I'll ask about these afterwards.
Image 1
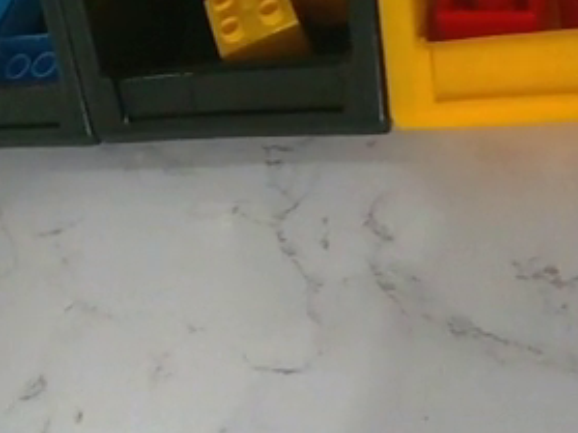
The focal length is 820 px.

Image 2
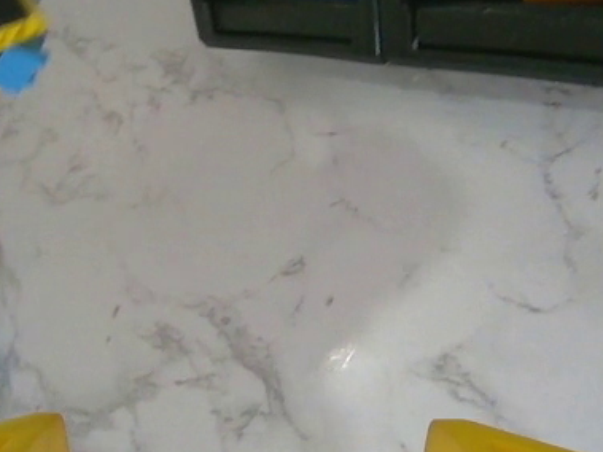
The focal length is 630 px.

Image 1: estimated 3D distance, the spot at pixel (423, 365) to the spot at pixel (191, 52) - 18 centimetres
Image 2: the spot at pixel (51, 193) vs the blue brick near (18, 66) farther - the spot at pixel (51, 193)
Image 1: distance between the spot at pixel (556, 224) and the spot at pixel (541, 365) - 5 centimetres
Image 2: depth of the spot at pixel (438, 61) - 27 centimetres
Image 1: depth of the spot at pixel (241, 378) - 29 centimetres
